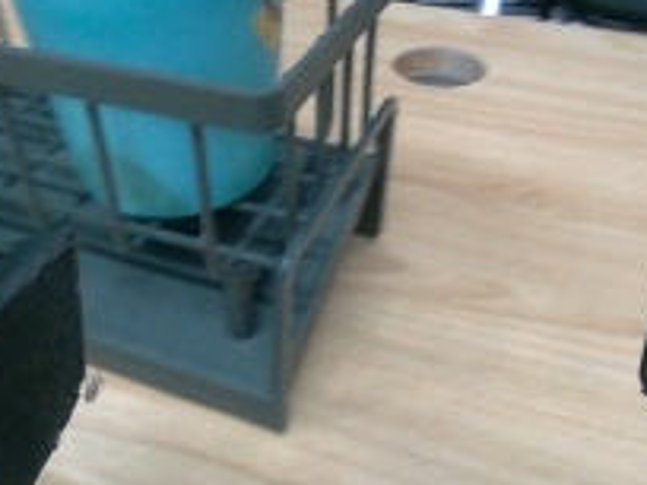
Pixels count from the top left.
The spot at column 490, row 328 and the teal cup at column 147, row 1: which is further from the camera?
the spot at column 490, row 328
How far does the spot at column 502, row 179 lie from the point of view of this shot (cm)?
29.1 cm
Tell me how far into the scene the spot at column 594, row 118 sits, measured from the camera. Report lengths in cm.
33.2 cm
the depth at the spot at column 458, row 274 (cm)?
24.4 cm
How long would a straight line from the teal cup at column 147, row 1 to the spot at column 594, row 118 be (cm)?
25.0 cm
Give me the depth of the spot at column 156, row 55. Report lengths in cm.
15.4 cm
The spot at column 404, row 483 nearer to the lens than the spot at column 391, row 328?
yes
